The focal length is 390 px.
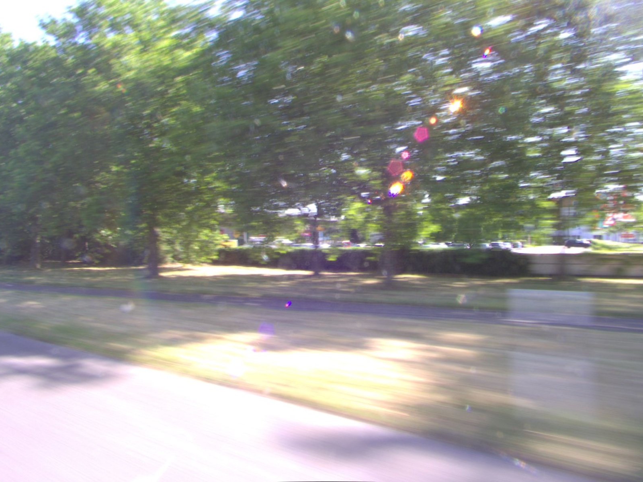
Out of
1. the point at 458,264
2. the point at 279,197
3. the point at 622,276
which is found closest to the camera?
the point at 279,197

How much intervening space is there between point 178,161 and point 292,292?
32.9 feet

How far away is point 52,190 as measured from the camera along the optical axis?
2137cm

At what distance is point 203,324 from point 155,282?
13110mm

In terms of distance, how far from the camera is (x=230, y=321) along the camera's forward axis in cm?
803

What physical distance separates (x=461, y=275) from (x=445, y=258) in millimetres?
1533

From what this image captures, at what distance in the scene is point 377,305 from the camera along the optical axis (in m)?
11.3

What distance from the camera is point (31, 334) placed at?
734cm

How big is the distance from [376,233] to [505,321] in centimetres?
1828

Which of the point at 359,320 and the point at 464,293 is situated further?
the point at 464,293

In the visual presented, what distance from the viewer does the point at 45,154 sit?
21.9 m

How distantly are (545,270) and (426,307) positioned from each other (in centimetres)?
1389

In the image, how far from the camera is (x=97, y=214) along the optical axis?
2014cm

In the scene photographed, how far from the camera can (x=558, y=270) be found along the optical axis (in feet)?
62.0

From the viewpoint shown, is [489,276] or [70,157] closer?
[70,157]

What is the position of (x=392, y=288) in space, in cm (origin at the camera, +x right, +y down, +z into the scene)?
(289, 189, 1603)

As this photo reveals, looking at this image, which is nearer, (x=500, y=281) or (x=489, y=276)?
(x=500, y=281)

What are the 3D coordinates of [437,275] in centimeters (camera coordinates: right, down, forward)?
(716, 203, 2423)

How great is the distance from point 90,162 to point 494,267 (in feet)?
73.3

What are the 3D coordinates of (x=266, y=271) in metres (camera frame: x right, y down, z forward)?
(-4.46, 2.39, 32.13)

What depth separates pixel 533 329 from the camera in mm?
7265

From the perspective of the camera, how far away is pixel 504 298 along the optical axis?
12384 mm

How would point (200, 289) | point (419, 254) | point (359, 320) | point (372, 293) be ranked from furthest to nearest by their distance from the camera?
point (419, 254), point (200, 289), point (372, 293), point (359, 320)
